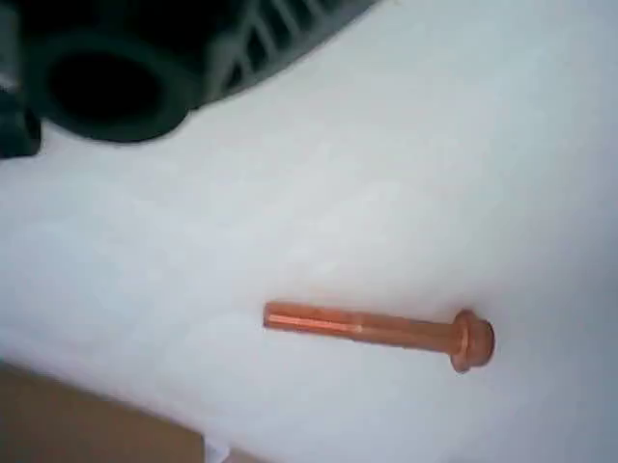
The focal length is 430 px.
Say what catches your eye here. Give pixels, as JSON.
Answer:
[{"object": "black held sleeve", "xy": [101, 87]}]

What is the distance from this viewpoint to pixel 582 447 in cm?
17.6
